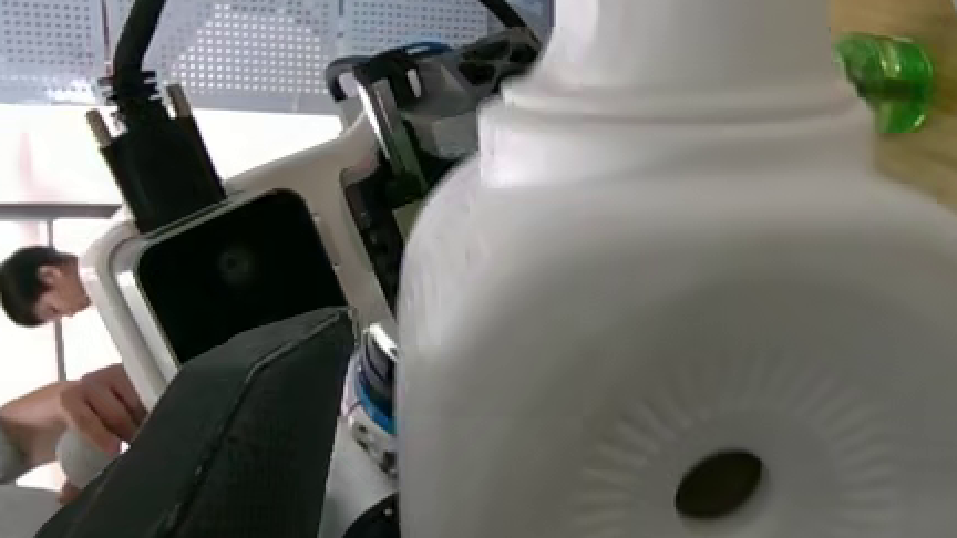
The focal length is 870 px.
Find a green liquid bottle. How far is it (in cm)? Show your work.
Pixel: (889, 67)
Edges: (867, 33), (922, 123)
Size in pixels = sqrt((922 - 867)**2 + (123 - 33)**2) = 105 px
Physical size ~ 4.4 cm
Depth = focal length * physical size / size in pixels = 870 * 4.4 / 105 = 36.5 cm
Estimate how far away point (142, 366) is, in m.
0.19
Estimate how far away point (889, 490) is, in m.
0.08
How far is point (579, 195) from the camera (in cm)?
7.1
